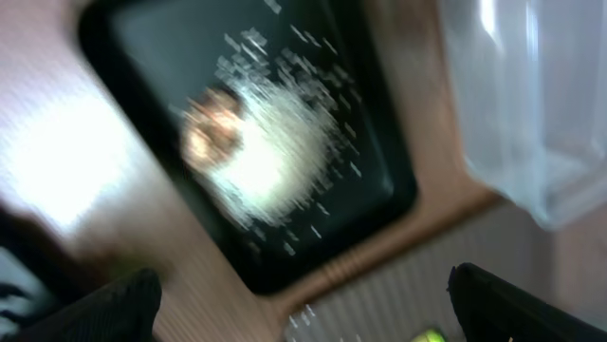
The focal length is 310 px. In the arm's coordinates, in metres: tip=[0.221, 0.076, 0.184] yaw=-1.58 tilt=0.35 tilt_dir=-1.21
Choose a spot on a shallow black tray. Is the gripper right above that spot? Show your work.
Shallow black tray: pixel (153, 42)
Going straight down, the gripper lands at: (235, 145)
Gap right in the image ≈ -0.054 m
Gap up in the image ≈ 0.079 m
Image right, in the arm's axes = (cos(yaw), sin(yaw)) = (cos(-1.58), sin(-1.58)) = (-0.009, -1.000)
Image up, in the arm's axes = (-sin(yaw), cos(yaw)) = (1.000, -0.009)
Move = gap right * image right + gap up * image up = -0.054 * (-0.009, -1.000) + 0.079 * (1.000, -0.009) = (0.079, 0.053) m
Target = tip + move = (0.221, 0.076) + (0.079, 0.053) = (0.300, 0.129) m
Length of the move = sqrt(0.079^2 + 0.053^2) = 0.095 m
Lined up (within 0.02 m)? 0.095 >= 0.02, so no
